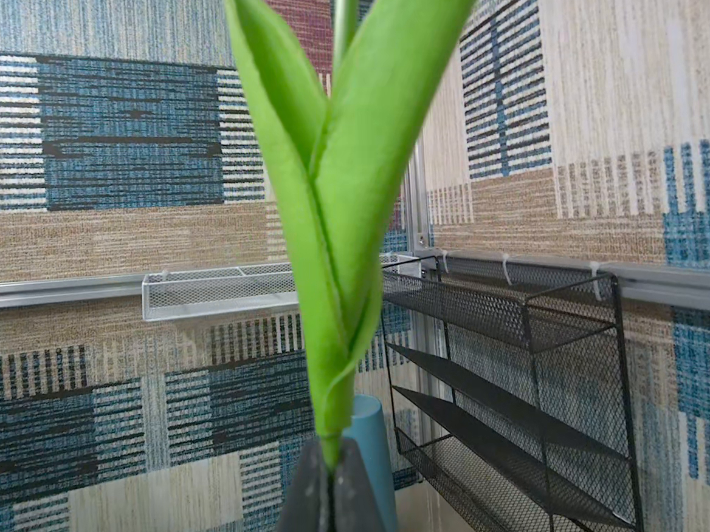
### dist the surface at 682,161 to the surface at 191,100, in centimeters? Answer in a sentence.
From the surface at 682,161 to the surface at 191,100 it is 64.7 cm.

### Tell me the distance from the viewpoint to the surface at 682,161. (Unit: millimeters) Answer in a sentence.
Seen from the camera, the surface at 682,161 lies at a depth of 406 mm.

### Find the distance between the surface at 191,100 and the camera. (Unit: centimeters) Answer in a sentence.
The surface at 191,100 has a depth from the camera of 64.3 cm.

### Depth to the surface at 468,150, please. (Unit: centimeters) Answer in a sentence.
Looking through the camera, the surface at 468,150 is about 67.4 cm away.

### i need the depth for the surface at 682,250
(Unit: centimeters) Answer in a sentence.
The surface at 682,250 is at a depth of 42.3 cm.

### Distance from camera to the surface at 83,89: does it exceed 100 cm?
no

